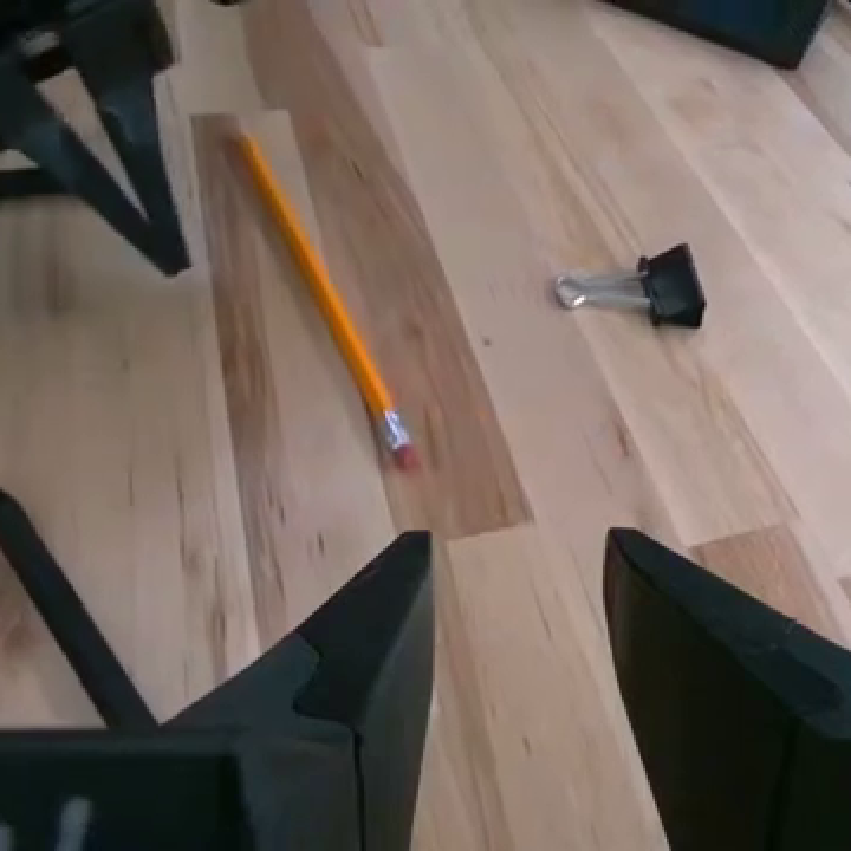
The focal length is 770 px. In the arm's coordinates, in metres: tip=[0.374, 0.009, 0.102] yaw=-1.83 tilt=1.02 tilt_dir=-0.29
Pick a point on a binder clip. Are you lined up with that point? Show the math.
Binder clip: at (660, 291)
Going straight down, the gripper lands at: (472, 758)
Error right in the image ≈ 0.074 m
Error up in the image ≈ 0.169 m
Image right, in the arm's axes = (cos(yaw), sin(yaw)) = (cos(-1.83), sin(-1.83)) = (-0.256, -0.967)
Image up, in the arm's axes = (-sin(yaw), cos(yaw)) = (0.967, -0.256)
Move = error right × image right + error up × image up = 0.074 × (-0.256, -0.967) + 0.169 × (0.967, -0.256) = (0.144, -0.115) m
Target = tip + move = (0.374, 0.009) + (0.144, -0.115) = (0.518, -0.106) m
Length of the move = √(0.144² + (-0.115)²) = 0.184 m
Lined up (within 0.02 m)? 0.184 ≥ 0.02, so no
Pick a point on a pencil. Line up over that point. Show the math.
Pencil: at (313, 270)
Going straight down, the gripper lands at: (472, 758)
Error right in the image ≈ -0.058 m
Error up in the image ≈ 0.168 m
Image right, in the arm's axes = (cos(yaw), sin(yaw)) = (cos(-1.83), sin(-1.83)) = (-0.256, -0.967)
Image up, in the arm's axes = (-sin(yaw), cos(yaw)) = (0.967, -0.256)
Move = error right × image right + error up × image up = -0.058 × (-0.256, -0.967) + 0.168 × (0.967, -0.256) = (0.177, 0.013) m
Target = tip + move = (0.374, 0.009) + (0.177, 0.013) = (0.551, 0.022) m
Length of the move = √(0.177² + 0.013²) = 0.177 m
Lined up to begin with (within 0.02 m)? 0.177 ≥ 0.02, so no
